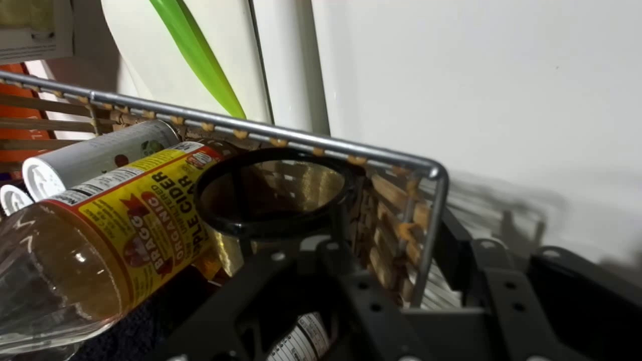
The dark-rimmed cup at pixel (273, 192) sits deeper in the scene than the apple cider bottle at pixel (145, 225), by 0.052 meters.
As the crow flies, the dark-rimmed cup at pixel (273, 192) to the spot at pixel (580, 240) is 0.187 meters.
The direct distance between the spot at pixel (529, 120) and the apple cider bottle at pixel (145, 225) works out to 0.213 meters.
